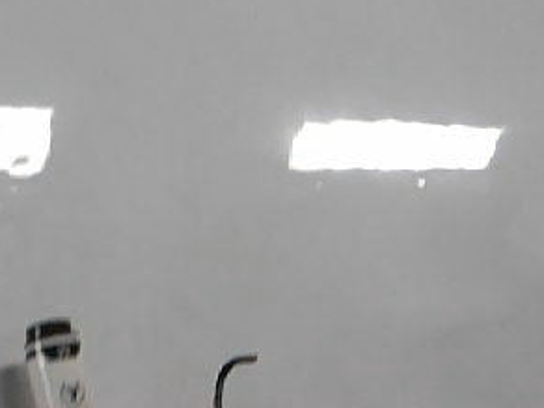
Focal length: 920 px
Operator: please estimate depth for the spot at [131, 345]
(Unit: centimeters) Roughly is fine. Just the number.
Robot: 27
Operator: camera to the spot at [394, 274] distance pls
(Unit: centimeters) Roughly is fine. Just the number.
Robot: 37
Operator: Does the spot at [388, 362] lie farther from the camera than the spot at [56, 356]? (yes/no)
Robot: Yes
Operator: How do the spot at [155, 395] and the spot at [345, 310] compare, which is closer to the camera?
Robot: spot at [155, 395]
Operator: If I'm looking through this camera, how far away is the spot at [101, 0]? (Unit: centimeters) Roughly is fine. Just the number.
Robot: 32
